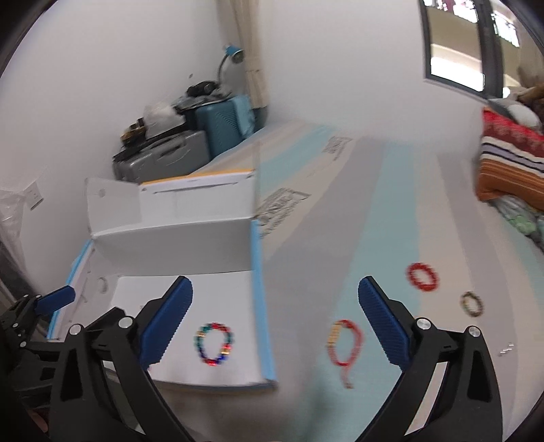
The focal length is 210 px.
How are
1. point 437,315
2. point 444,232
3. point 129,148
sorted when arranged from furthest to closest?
point 129,148 > point 444,232 > point 437,315

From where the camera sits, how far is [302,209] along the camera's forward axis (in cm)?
55.8

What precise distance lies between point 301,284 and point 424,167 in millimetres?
829

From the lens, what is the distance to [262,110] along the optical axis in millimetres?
1261

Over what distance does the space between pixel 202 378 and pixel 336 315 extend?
225mm

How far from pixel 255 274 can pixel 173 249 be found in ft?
0.602

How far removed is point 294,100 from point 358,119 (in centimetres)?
41.1

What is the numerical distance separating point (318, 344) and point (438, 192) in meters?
0.711

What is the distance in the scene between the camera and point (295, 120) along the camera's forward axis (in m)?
1.212

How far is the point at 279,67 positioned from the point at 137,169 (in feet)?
3.295

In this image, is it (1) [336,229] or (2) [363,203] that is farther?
(2) [363,203]

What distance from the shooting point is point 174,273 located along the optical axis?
0.367 meters

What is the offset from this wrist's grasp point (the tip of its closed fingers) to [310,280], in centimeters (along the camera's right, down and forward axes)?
(5.7, 6.9, 23.4)

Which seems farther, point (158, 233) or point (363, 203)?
point (363, 203)

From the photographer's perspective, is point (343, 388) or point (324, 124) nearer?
point (343, 388)

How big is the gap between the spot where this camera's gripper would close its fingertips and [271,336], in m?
0.206

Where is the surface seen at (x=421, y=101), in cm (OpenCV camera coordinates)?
(77.5, -65.0, 79.3)

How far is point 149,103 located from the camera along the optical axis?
810mm

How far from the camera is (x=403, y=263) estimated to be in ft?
1.242

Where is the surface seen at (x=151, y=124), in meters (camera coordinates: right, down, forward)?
(-0.561, -0.433, 0.738)

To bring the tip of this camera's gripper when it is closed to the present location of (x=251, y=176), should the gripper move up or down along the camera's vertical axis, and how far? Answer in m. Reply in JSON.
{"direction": "up", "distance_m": 0.153}

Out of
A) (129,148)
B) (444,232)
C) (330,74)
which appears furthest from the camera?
(330,74)

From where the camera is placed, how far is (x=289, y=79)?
3.511 feet

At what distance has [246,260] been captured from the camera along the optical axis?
0.365 metres

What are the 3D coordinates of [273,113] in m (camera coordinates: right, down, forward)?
(-0.028, -0.711, 1.257)

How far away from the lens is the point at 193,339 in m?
0.270

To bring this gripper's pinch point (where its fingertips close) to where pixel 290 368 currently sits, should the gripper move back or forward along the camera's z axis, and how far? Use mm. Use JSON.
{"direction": "forward", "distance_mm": 110}
